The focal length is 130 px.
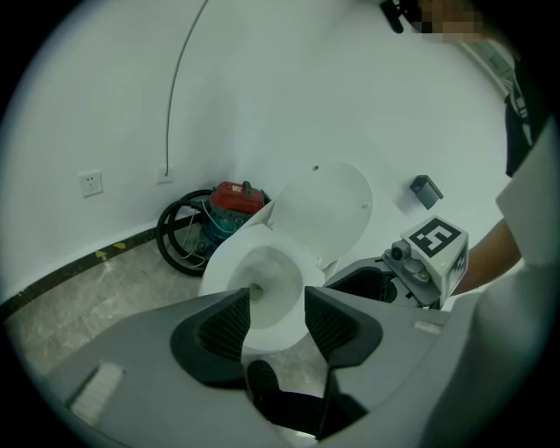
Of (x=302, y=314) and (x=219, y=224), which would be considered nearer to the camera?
(x=302, y=314)

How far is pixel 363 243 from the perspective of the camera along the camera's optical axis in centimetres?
81.7

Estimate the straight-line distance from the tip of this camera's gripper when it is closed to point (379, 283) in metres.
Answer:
0.143

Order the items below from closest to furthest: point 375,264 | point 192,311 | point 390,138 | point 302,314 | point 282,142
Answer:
1. point 192,311
2. point 375,264
3. point 302,314
4. point 390,138
5. point 282,142

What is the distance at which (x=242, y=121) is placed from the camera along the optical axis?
68.2 cm

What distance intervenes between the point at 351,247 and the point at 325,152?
599 millimetres

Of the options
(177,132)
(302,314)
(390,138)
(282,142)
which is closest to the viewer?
(302,314)

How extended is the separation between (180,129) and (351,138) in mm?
893

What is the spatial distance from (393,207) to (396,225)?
0.122 m

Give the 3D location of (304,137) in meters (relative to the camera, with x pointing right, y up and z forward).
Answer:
(0.155, 0.558, 0.764)

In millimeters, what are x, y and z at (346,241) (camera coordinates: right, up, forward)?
(263, -74, 493)

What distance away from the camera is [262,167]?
0.937 meters

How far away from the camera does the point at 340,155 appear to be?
2.349ft

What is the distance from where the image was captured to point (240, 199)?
2.154ft

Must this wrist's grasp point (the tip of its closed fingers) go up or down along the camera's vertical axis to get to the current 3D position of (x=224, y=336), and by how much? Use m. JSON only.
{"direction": "down", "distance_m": 0.018}

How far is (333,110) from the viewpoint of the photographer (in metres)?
0.635

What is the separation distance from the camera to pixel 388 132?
21.74 inches

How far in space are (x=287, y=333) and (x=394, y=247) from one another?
309 mm

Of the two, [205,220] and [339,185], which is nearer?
[339,185]

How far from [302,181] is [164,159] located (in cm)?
61.5

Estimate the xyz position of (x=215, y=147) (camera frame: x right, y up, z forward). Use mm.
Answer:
(-373, 441, 660)

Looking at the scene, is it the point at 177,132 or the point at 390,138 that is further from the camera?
the point at 390,138

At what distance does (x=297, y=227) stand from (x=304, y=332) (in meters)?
0.372

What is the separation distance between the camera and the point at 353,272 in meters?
0.172

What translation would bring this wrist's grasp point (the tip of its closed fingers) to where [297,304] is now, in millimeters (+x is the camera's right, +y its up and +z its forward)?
(44, -184, 236)

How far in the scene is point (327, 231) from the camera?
51.4cm

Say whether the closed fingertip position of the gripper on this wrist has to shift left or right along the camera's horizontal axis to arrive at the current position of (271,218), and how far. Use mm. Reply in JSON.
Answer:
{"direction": "left", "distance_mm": 45}
